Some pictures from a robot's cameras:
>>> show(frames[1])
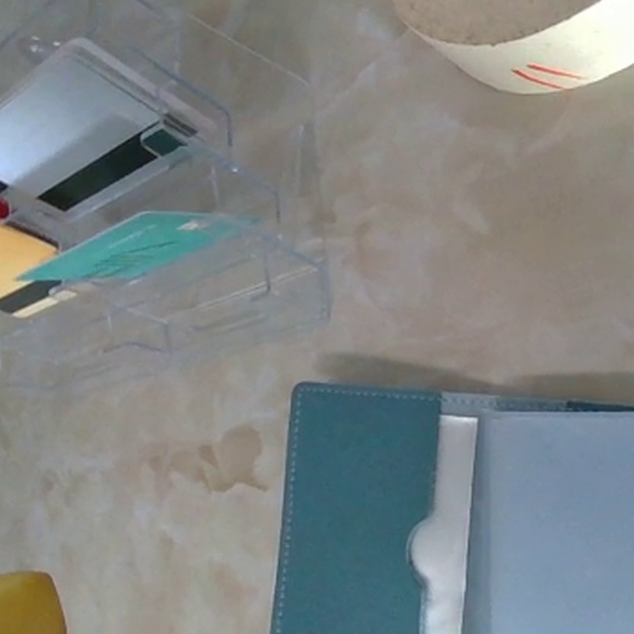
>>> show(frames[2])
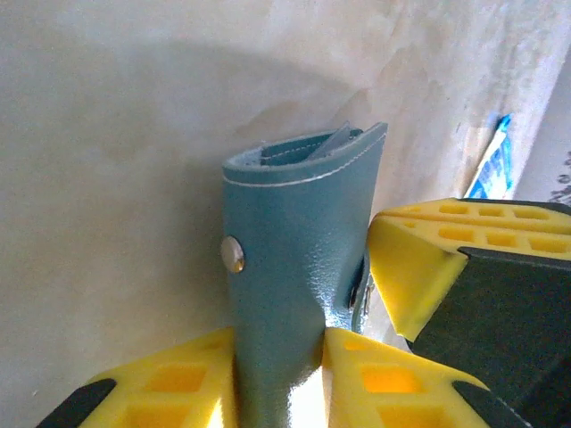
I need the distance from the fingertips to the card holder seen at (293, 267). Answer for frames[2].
roughly 0.036 m
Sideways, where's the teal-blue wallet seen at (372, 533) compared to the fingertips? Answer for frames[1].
left 0.012 m
